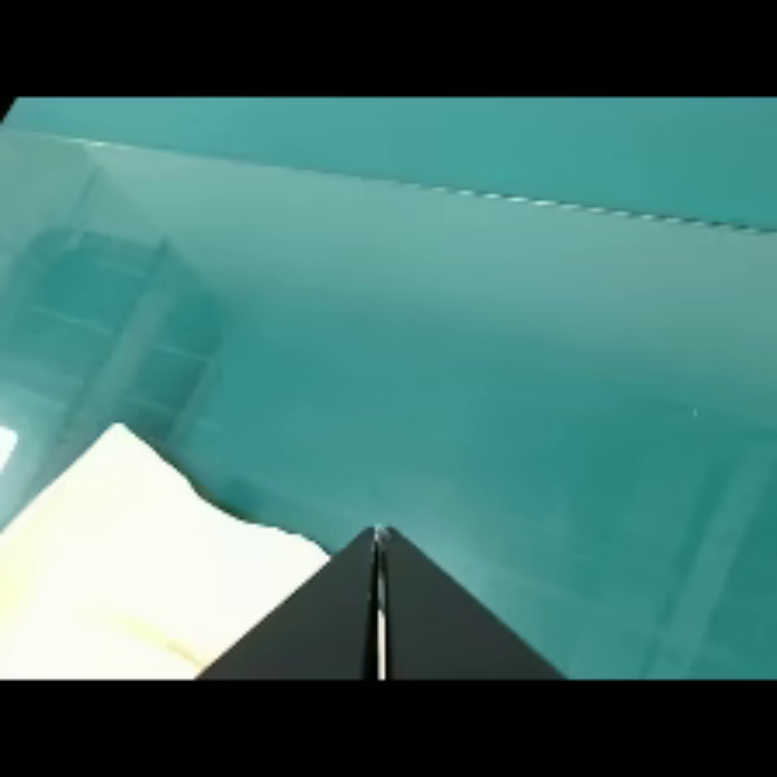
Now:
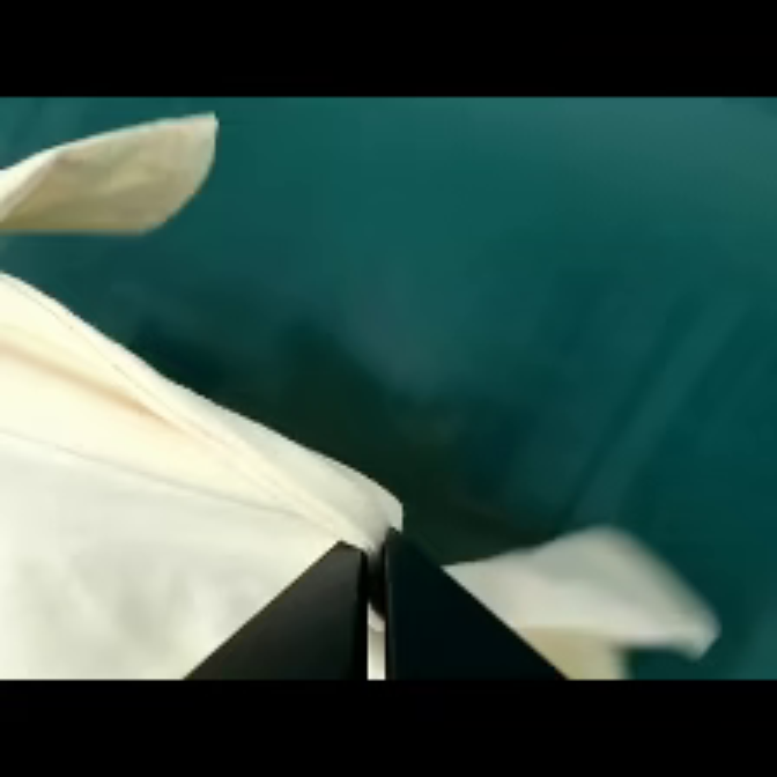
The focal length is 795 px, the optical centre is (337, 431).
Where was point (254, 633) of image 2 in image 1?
on the gripper
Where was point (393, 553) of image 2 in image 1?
on the gripper
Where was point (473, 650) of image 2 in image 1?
on the gripper
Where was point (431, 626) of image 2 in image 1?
on the gripper
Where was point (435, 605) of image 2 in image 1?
on the gripper
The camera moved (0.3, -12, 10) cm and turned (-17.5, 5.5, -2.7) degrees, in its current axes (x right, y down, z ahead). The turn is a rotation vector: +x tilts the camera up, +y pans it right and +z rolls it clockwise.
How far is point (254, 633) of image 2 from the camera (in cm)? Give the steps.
Match in image 1: it moves with the camera, so can't triangulate
Depth ≈ 11.6 cm
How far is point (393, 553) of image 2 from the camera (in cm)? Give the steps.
Match in image 1: it moves with the camera, so can't triangulate
Depth ≈ 15.1 cm
